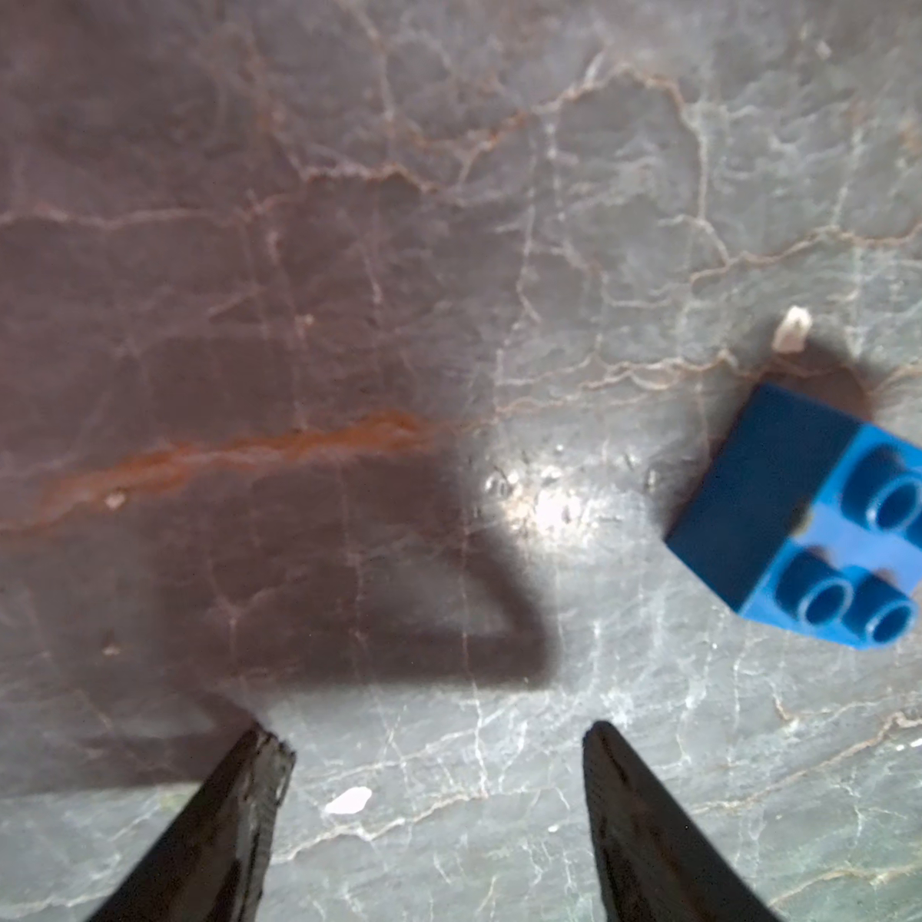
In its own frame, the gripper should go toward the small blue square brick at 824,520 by 5.7 cm to the right and 4.7 cm up.
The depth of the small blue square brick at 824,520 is 7.5 cm.
